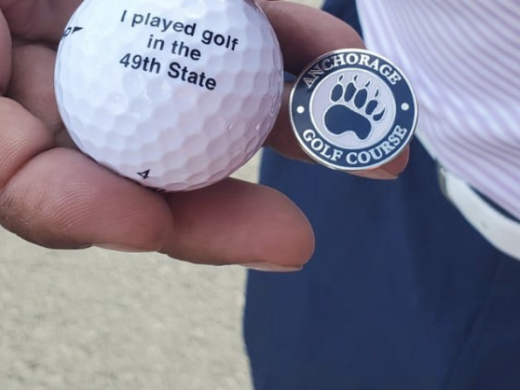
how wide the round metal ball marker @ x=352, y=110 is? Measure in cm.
2.4 cm

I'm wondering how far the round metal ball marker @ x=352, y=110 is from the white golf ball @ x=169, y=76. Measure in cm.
3.6 cm

